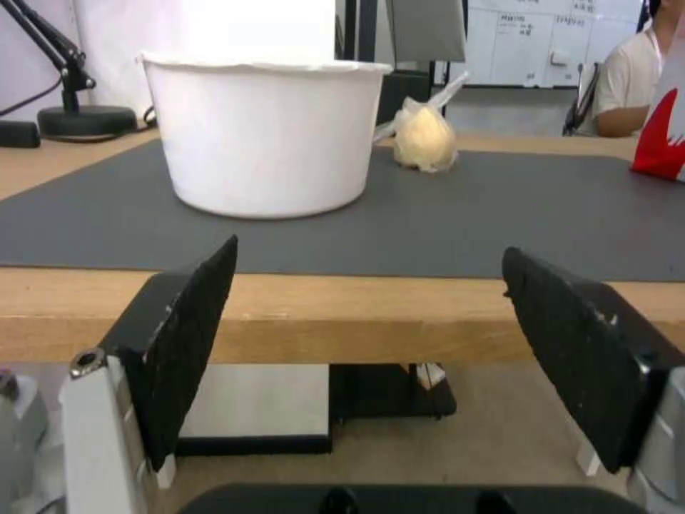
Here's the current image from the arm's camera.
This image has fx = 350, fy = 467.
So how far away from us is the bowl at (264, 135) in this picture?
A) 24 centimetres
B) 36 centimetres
A
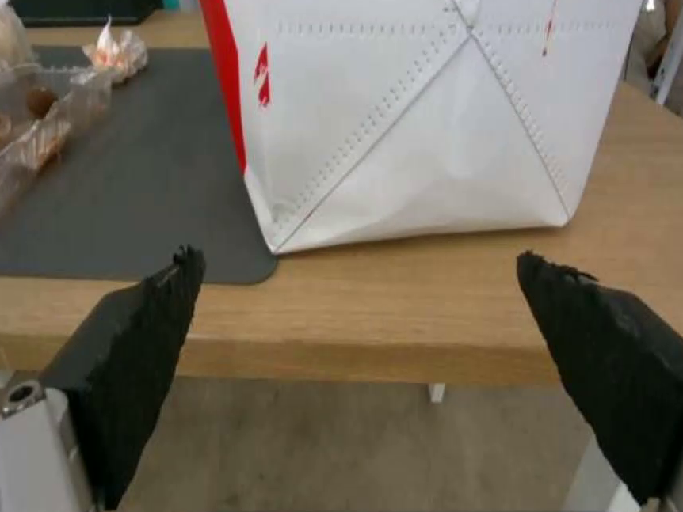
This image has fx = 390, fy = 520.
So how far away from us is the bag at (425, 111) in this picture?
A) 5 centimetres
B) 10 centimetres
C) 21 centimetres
C
